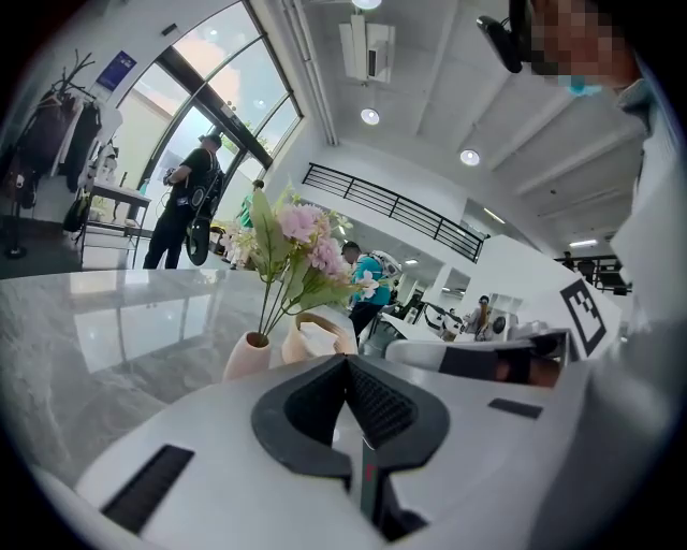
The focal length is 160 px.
how far between the spot at pixel (324,275) and the spot at pixel (484,320)
Answer in meters. Reply in plain English.
About 3.84 m apart.
Depth estimate for the flowers near (303,242), please. Answer in meters. Reply in plain English.
Approximately 0.15 m.
Relative to the camera, is the spot at pixel (272,239) farther off than the spot at pixel (457,201)? Write 1 for yes and 0 for no.
0
What distance separates the spot at pixel (324,275) from the camera (meters)? Reply in plain English.
Depth: 0.17 m.
Let me know the depth of the spot at pixel (232,159). Answer in meters. Reply in plain English.
It's roughly 2.77 m from the lens.
Range to the spot at pixel (382,146) (meters)? Reply in plain English.
Around 4.71 m.
